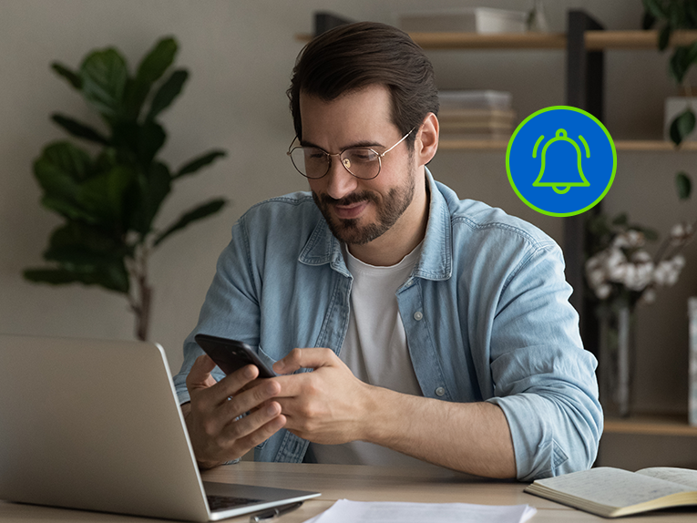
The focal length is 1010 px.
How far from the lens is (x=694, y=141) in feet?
8.86

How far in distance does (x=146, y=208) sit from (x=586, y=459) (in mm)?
1938

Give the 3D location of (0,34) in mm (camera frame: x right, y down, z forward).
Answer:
(-1201, -784, 3477)

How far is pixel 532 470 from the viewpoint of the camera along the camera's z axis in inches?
52.9

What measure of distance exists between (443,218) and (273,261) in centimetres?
30

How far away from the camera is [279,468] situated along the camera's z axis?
142cm

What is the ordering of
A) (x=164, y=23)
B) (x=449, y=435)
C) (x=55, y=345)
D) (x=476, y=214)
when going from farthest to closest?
(x=164, y=23)
(x=476, y=214)
(x=449, y=435)
(x=55, y=345)

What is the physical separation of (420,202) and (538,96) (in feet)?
4.76

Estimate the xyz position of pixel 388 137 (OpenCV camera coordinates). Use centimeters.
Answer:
(6, -20, 162)

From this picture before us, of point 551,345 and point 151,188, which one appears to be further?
point 151,188

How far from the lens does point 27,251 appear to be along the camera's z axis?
11.6 ft

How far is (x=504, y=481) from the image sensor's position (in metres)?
1.35

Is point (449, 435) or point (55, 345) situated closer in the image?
point (55, 345)

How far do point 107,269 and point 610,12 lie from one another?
170 centimetres

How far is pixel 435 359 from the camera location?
164cm

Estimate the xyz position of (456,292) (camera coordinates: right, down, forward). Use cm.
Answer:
(18, 5, 164)

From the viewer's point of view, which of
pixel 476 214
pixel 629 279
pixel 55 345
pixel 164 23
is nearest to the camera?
pixel 55 345

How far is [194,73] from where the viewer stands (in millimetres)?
3328

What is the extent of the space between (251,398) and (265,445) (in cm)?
45

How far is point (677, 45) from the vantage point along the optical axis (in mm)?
2684

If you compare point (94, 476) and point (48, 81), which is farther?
point (48, 81)

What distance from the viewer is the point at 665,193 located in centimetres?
298

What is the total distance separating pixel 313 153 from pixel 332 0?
1.73 m
